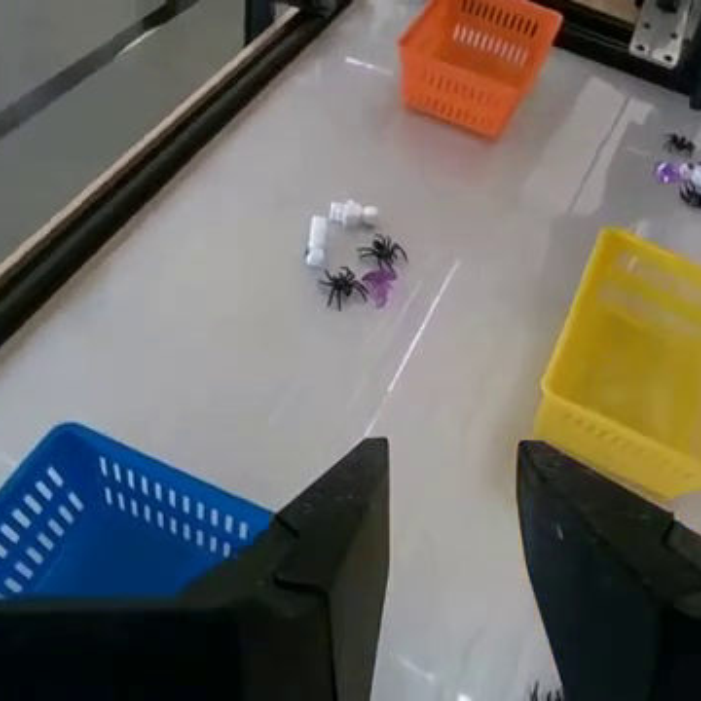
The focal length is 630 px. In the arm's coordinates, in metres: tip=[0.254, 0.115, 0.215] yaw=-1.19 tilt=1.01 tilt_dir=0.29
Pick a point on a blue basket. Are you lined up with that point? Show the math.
Blue basket: at (102, 524)
Where the gripper would land if lowered straight down: (353, 693)
Offset right in the picture: about -0.125 m
Offset up in the picture: about 0.067 m
Picture right, in the arm's axes = (cos(yaw), sin(yaw)) = (cos(-1.19), sin(-1.19)) = (0.372, -0.928)
Picture up, in the arm's axes = (-sin(yaw), cos(yaw)) = (0.928, 0.372)
Move = offset right * picture right + offset up * picture up = -0.125 * (0.372, -0.928) + 0.067 * (0.928, 0.372) = (0.016, 0.141) m
New position = tip + move = (0.254, 0.115) + (0.016, 0.141) = (0.270, 0.256) m
Distance to move = sqrt(0.016^2 + 0.141^2) = 0.142 m
Lined up (within 0.02 m)? 0.142 >= 0.02, so no
